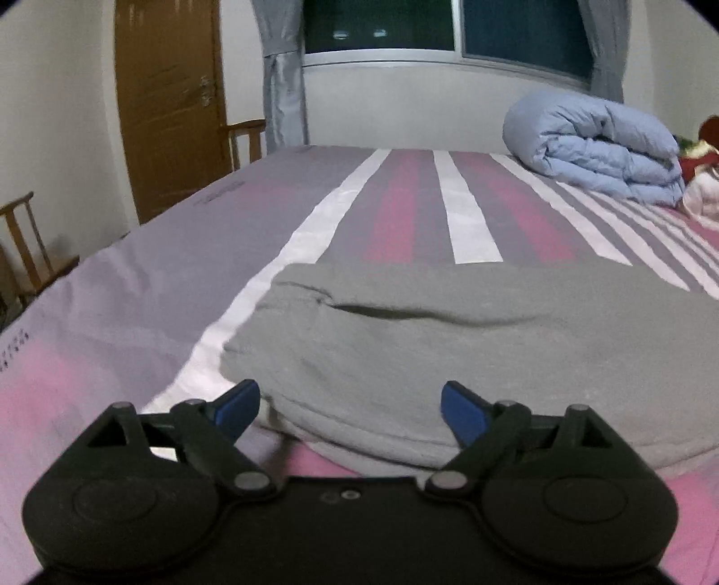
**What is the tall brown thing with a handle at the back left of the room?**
It is a closed wooden door.

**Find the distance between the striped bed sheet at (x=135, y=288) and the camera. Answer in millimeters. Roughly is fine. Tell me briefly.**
From the viewpoint of this photo, the striped bed sheet at (x=135, y=288) is 318mm away.

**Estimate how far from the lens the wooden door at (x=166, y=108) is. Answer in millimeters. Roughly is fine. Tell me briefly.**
The wooden door at (x=166, y=108) lies at roughly 1461mm from the camera.

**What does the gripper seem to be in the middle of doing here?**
It seems to be handling or folding a piece of grey cloth laid out on a bed.

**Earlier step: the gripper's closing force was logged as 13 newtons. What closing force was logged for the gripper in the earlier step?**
The logged closing force was 13 newtons.

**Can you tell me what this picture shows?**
A black two-fingered gripper with blue tips is in front of a grey cloth on a striped bed, with a puffy blue bundle, a window and grey curtains in the background.

